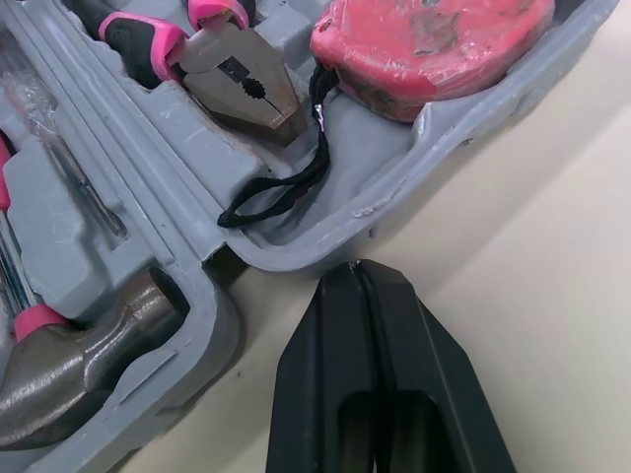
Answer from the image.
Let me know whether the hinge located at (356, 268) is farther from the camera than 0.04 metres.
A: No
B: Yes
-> B
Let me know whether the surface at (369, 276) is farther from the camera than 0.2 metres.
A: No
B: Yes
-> A
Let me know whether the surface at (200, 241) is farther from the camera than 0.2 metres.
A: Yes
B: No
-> B
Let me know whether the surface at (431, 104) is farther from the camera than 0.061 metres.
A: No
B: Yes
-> B
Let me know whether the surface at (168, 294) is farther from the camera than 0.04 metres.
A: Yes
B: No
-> A
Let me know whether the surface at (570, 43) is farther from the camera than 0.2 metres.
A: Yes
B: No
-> B
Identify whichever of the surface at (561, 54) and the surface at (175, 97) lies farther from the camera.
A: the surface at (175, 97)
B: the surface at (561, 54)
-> A
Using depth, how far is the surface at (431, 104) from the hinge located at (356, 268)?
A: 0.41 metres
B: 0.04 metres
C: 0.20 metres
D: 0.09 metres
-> B
